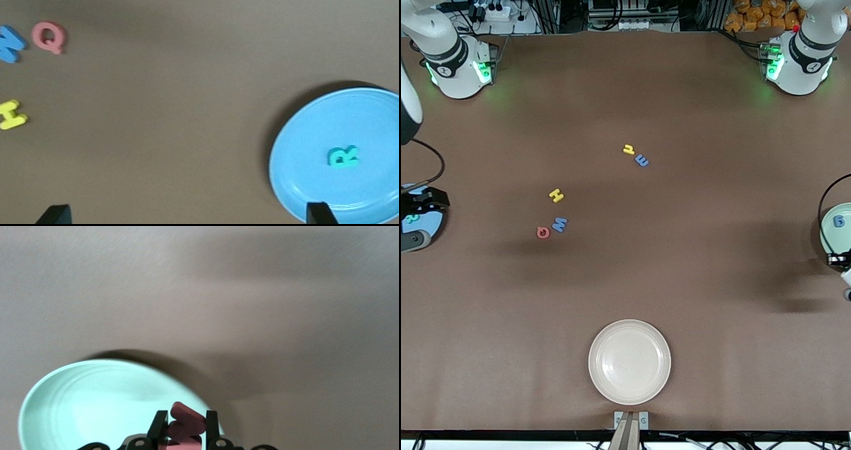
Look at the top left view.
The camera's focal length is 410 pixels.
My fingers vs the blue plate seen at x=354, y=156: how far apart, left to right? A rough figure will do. right 18 centimeters
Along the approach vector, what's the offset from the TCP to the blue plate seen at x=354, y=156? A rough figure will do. 32 centimeters
